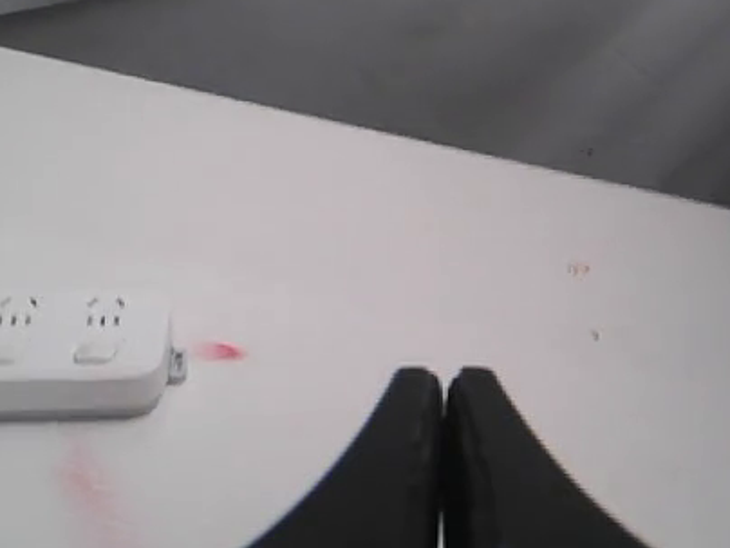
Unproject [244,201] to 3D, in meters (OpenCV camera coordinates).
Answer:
(-0.085, -0.051, 0.636)

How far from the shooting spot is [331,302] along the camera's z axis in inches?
22.02

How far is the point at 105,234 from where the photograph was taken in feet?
1.93

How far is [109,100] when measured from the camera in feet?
2.39

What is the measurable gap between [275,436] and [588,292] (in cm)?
24.9

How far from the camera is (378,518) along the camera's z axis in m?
0.08

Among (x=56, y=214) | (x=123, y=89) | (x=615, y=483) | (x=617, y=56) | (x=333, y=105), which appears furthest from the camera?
(x=333, y=105)

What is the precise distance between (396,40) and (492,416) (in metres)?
0.92

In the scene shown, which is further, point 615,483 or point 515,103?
point 515,103

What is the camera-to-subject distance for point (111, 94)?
0.74m

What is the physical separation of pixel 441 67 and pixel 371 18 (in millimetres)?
95

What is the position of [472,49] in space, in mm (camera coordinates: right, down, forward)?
(119, -248, 969)

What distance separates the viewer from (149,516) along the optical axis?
1.390ft

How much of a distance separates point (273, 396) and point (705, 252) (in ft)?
1.18

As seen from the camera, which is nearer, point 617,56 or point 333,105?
point 617,56

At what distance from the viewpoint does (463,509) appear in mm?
89

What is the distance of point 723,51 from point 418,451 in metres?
0.93

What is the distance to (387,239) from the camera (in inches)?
24.49

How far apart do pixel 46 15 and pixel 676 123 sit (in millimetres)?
725

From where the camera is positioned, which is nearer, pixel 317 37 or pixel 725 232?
pixel 725 232

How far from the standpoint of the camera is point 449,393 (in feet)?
0.36

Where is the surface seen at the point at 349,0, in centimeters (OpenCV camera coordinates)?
(-1.7, -29.7, 96.2)

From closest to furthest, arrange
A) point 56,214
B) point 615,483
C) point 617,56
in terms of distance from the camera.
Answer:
point 615,483
point 56,214
point 617,56
